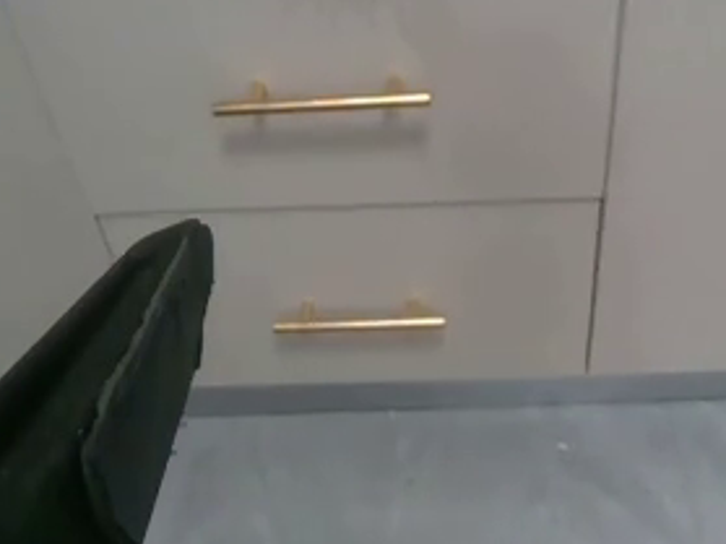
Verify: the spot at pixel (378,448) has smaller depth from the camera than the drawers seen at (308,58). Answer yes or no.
No.

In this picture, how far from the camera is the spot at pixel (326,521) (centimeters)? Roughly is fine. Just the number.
76

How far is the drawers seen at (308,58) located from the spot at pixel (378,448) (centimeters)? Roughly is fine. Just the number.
38

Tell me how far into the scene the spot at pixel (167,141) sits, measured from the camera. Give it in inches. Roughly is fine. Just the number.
25

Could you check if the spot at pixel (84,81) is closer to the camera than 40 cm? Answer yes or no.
No.

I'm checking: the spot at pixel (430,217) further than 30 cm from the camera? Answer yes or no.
Yes.

